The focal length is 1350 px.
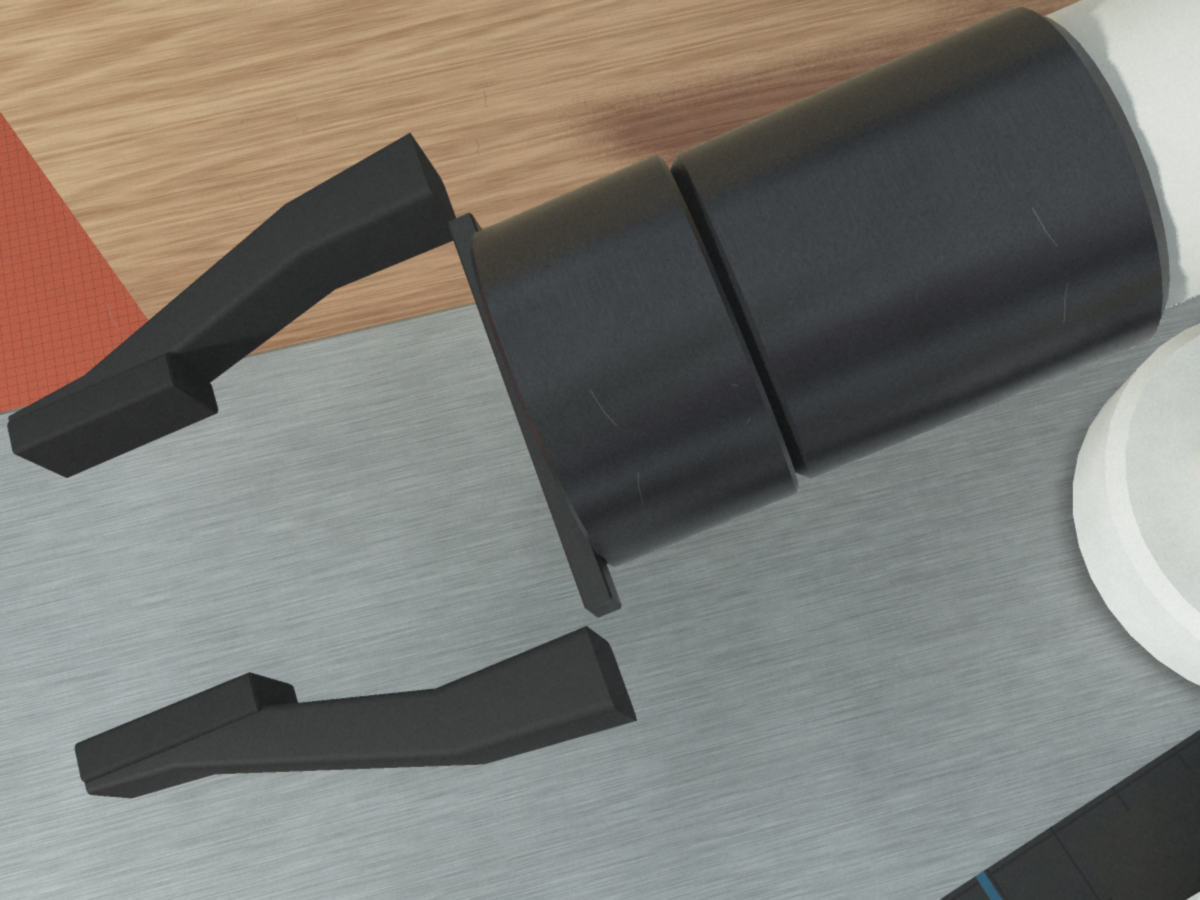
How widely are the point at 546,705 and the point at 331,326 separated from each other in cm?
63.1

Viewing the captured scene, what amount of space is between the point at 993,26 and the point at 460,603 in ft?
0.705

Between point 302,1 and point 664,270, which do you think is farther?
point 302,1

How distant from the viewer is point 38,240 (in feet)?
3.831

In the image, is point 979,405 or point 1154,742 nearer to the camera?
point 979,405

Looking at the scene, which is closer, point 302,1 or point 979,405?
point 979,405

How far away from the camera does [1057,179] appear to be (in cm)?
24.1

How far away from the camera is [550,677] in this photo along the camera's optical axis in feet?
0.845

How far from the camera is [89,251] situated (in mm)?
1164

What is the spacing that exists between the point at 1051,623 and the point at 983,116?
191mm

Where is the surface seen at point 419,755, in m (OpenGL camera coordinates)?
(-0.035, -0.059, -0.260)

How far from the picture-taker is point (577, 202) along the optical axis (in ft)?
0.870

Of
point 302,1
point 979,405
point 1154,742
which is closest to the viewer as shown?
point 979,405

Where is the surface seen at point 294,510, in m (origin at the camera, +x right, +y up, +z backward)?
(-0.090, -0.018, -0.400)

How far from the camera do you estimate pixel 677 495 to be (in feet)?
0.850

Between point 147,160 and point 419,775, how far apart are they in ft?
1.302

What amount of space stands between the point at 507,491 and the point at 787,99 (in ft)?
1.386

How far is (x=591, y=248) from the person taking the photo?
25.4 centimetres

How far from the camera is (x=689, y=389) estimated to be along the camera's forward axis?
9.75 inches

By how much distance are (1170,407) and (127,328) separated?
950mm

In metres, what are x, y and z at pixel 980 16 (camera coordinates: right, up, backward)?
(0.203, 0.231, -0.720)

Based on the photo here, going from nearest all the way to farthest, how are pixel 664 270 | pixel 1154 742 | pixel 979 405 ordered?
pixel 664 270 → pixel 979 405 → pixel 1154 742

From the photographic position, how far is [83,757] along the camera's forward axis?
0.274m
